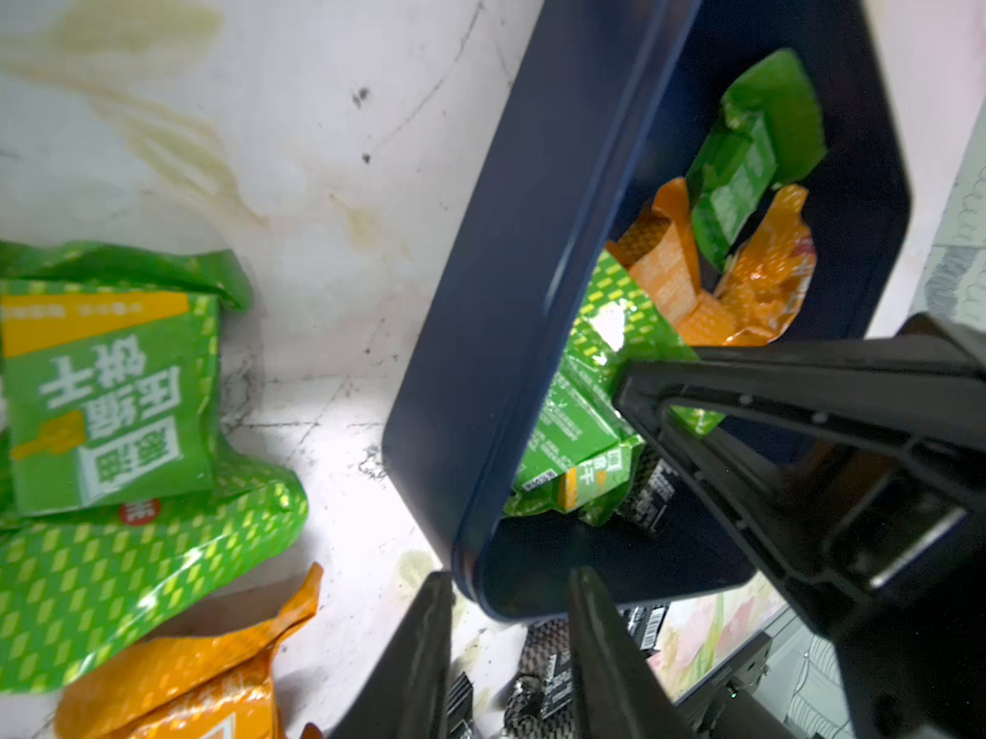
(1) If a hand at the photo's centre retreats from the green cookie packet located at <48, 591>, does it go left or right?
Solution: Right
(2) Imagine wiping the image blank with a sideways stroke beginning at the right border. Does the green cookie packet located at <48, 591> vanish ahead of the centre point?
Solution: No
